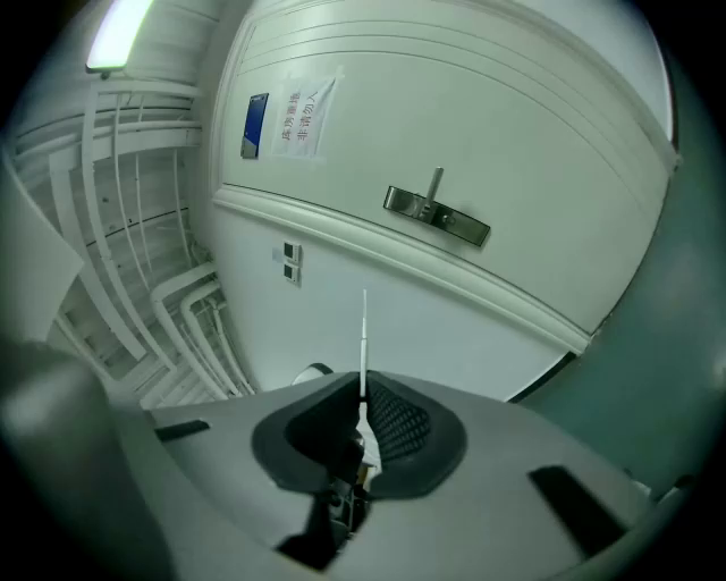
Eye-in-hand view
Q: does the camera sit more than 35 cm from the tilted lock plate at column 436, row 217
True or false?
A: True
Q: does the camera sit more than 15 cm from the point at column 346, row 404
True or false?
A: False
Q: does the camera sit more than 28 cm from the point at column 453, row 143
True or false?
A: True
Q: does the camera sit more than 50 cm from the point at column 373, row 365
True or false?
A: True
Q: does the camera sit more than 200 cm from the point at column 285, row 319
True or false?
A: False
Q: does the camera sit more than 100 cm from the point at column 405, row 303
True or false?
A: False
